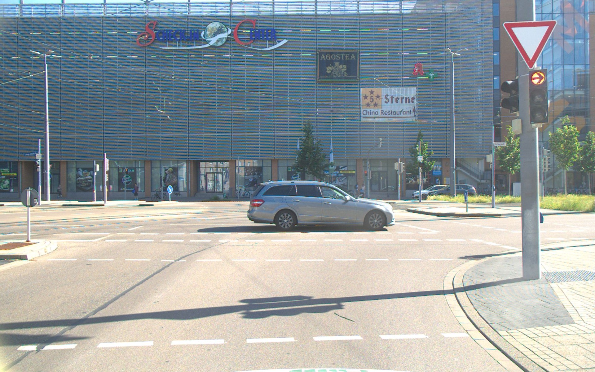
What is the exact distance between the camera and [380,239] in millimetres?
13511

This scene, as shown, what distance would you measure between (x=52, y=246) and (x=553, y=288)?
9.64 m

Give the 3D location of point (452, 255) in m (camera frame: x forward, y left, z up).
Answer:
(10.88, -3.27, -1.51)

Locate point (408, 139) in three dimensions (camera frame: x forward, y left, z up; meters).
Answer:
(62.28, -13.19, 5.20)

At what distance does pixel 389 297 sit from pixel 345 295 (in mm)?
600

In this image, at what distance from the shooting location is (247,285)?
24.7ft

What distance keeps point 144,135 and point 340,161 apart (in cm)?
2481

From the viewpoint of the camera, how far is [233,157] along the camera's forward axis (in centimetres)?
6268

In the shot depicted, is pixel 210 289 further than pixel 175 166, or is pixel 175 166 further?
pixel 175 166

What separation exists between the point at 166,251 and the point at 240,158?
5205 cm

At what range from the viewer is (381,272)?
8.81 m

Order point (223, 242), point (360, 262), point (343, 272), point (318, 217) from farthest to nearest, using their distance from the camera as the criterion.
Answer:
point (318, 217) → point (223, 242) → point (360, 262) → point (343, 272)

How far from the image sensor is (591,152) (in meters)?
56.3

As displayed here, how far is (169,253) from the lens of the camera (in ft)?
35.0

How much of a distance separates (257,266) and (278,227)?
6.17m

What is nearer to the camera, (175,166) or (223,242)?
(223,242)

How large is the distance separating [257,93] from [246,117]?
10.6 feet

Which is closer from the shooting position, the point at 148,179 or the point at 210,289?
the point at 210,289

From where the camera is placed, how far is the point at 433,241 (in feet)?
43.6

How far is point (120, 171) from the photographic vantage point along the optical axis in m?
63.5

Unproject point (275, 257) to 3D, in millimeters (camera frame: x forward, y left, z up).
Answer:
(10370, 550, -1476)

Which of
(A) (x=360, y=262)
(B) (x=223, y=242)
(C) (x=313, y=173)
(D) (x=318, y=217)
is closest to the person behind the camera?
(A) (x=360, y=262)

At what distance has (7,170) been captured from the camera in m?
63.7
